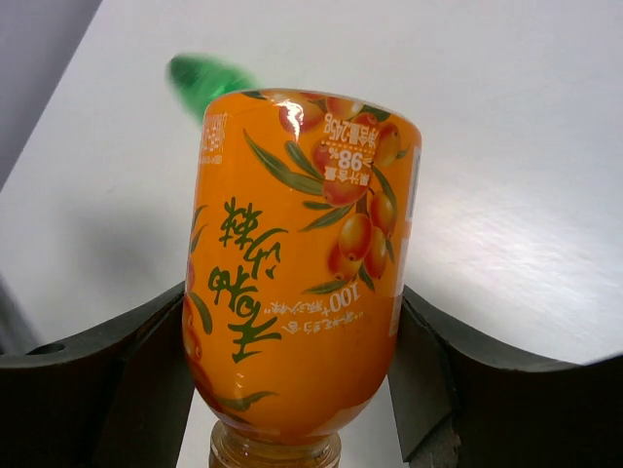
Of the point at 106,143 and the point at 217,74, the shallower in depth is the point at 217,74.
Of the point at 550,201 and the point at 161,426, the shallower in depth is the point at 161,426.
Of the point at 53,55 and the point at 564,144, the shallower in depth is the point at 564,144.
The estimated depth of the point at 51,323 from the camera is 46.7 centimeters.
